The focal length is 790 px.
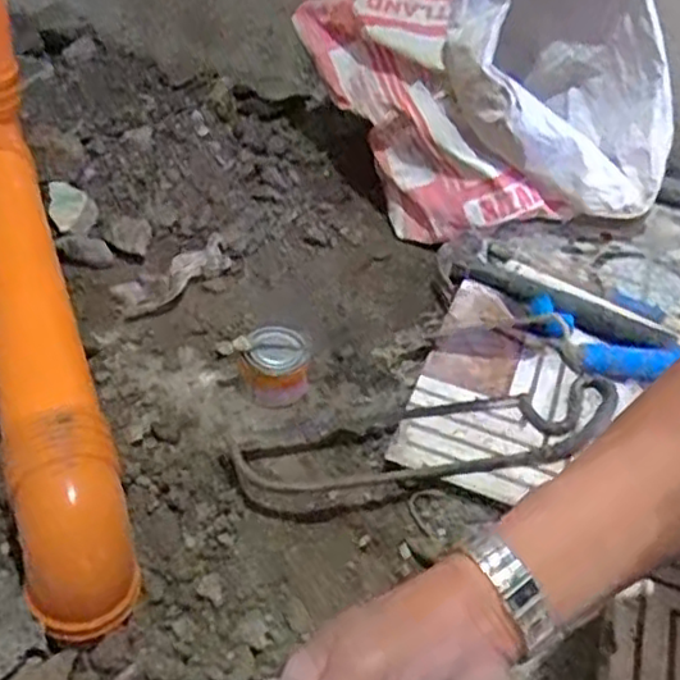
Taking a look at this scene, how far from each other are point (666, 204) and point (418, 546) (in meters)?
0.666

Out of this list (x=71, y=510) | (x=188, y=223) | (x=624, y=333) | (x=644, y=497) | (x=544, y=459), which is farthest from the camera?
(x=188, y=223)

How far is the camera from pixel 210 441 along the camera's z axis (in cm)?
75.5

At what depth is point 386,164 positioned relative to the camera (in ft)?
3.392

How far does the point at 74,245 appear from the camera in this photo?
0.911 metres

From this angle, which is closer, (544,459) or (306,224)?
(544,459)

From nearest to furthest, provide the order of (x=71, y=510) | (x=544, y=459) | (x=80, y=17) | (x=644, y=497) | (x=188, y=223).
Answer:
1. (x=644, y=497)
2. (x=71, y=510)
3. (x=544, y=459)
4. (x=188, y=223)
5. (x=80, y=17)

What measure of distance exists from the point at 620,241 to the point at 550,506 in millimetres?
701

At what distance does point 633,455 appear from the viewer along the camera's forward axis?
424 millimetres

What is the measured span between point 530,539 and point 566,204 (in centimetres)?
67.9

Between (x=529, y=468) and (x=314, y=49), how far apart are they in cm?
64.7

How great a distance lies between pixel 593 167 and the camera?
962mm

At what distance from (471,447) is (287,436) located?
0.177 m

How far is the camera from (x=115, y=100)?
1115 millimetres

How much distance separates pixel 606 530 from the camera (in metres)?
0.406

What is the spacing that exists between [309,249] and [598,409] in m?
0.409

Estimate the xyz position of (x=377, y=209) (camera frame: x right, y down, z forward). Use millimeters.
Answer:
(52, -181, 1089)

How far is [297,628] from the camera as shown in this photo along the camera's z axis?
0.652m

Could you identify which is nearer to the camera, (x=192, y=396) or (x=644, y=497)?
(x=644, y=497)

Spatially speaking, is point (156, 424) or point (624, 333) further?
point (624, 333)

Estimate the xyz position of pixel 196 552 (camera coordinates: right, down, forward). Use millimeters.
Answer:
(-123, 182, 689)

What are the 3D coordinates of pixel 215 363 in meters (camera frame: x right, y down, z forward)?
(-0.132, 0.024, 0.842)

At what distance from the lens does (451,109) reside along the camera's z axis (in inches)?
39.03
